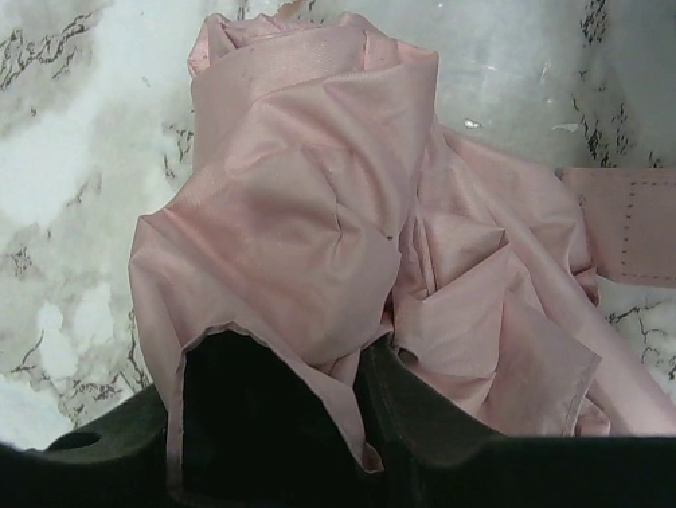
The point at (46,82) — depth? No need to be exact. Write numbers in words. one hundred sixty millimetres
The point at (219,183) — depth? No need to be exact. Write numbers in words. ninety-six millimetres
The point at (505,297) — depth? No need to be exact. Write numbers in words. one hundred thirty-three millimetres
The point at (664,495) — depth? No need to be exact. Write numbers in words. thirty-one millimetres
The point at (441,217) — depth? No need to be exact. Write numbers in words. one hundred thirty-two millimetres
